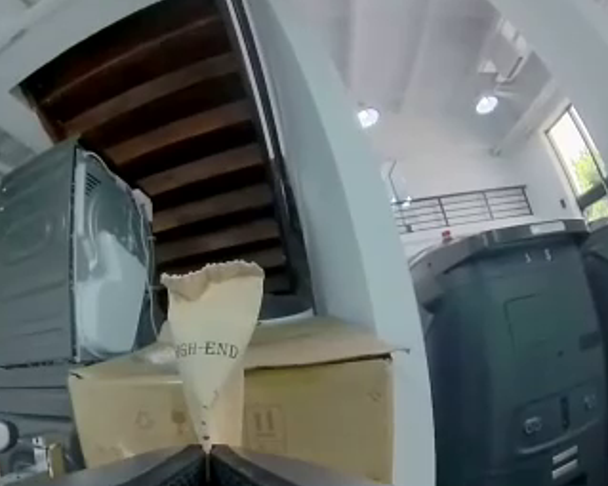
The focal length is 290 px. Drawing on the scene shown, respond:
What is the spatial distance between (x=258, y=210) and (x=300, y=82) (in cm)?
116.8

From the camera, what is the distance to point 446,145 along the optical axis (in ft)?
16.05

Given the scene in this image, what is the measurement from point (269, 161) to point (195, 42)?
77.1 cm

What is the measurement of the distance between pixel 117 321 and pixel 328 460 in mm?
804

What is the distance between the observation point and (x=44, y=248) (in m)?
0.70

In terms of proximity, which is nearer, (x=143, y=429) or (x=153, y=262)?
(x=143, y=429)

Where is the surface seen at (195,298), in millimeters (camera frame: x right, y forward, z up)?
(-44, 110, -22)

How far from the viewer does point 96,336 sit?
0.67 meters

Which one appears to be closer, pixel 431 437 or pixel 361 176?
pixel 431 437

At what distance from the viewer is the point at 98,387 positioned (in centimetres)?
33.4

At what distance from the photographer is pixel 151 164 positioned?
167.2 cm

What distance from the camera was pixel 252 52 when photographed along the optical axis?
5.084 ft

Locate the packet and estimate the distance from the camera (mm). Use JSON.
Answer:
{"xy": [206, 355], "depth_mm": 100}

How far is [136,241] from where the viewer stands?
1091mm

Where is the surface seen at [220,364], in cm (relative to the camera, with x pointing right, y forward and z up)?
(-3.1, 10.0, -4.7)

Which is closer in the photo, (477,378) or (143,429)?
(143,429)

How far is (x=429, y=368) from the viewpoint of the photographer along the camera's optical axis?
2.549 feet

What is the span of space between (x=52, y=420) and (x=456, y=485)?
46.65 inches
